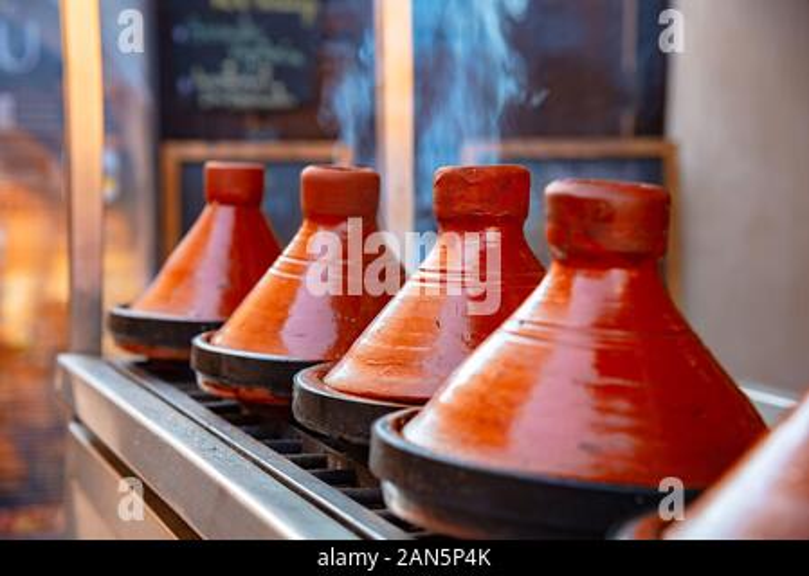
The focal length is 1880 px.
longest side of the tagine pot at [573, 393] ... 0.28 m
the clay pot knob at [606, 218] overall length ... 0.08 m
camera-to-tagine pot at [573, 393] distance ... 1.28 m
the dark clay tagine base at [492, 494] depth value ... 1.24 m
